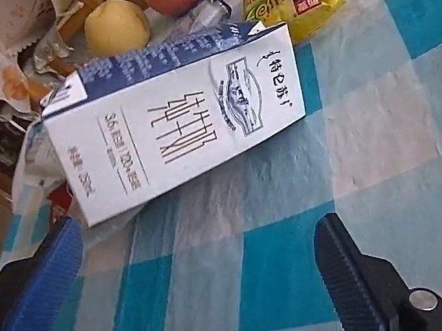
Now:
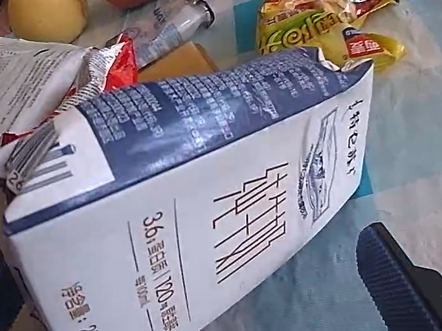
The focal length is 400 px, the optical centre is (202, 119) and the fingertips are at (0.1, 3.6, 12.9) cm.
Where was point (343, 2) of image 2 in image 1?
out of view
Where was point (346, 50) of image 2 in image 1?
[295, 10]
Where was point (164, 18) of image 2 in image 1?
[195, 18]
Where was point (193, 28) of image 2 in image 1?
[215, 20]
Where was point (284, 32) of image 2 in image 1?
[256, 8]
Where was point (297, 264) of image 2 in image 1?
[271, 167]
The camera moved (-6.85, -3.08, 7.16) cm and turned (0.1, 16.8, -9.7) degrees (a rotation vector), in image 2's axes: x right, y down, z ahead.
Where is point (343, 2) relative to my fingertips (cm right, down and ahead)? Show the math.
In image 1: out of view, so can't triangulate
Estimated depth ≈ 20.1 cm
Right of the camera ≈ 7.7 cm
Down from the camera ≈ -6.4 cm
From the fingertips = (right, down, depth) − fingertips = (7.7, -6.4, 20.1) − (0.1, 3.6, 12.9) = (7.6, -10.0, 7.2) cm
Between the fingers? no
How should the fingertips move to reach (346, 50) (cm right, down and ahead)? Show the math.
In image 1: (295, 10)
Lens distortion: large, but it mostly cancels out here
Without the rotation = (295, 10) rotated by (-0.1, -16.8, 9.7) degrees = (193, 21)
Parallax in x = 193 − 346 = -153 px
Pixels from centre = 193 − 202 = -9 px
Depth = (focal length × move right − pixels from centre × move ahead) / parallax = (400 × (-6.85) − (-9) × 7.16) / (-153) = (-2740 − (-64.44)) / (-153) = -2675.56 / (-153) = 17.5 cm
Right of the camera ≈ 6.7 cm
Down from the camera ≈ -3.2 cm
From the fingertips = (right, down, depth) − fingertips = (6.7, -3.2, 17.5) − (0.1, 3.6, 12.9) = (6.6, -6.8, 4.6) cm
Between the fingers? no
